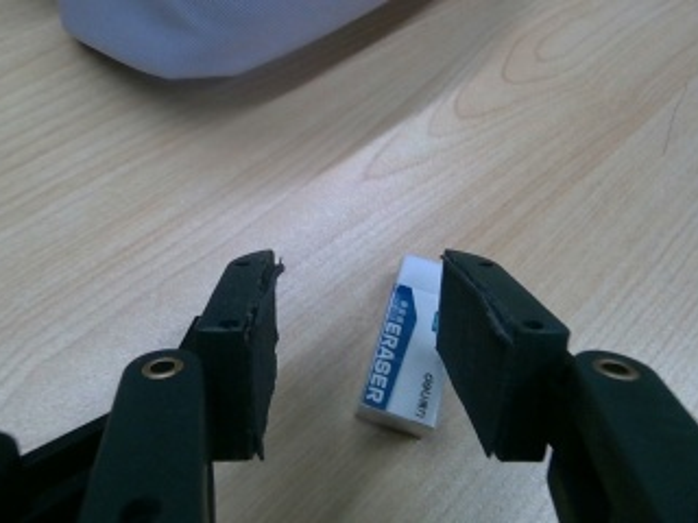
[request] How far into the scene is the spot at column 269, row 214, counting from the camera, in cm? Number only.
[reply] 14.4
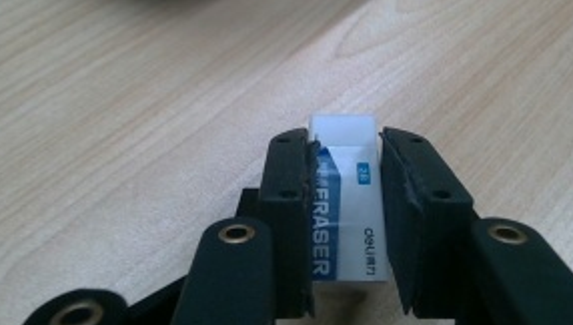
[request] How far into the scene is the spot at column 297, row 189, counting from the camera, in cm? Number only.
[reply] 7.8
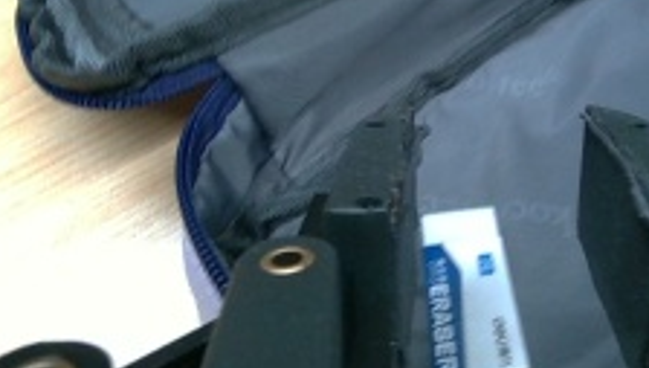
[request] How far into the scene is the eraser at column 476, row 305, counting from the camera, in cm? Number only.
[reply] 13.3
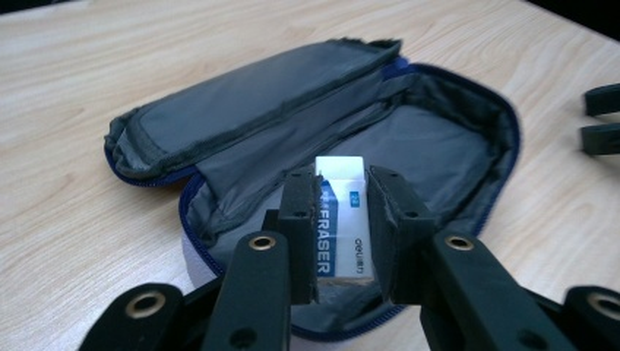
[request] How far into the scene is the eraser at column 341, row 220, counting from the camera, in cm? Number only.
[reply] 9.6
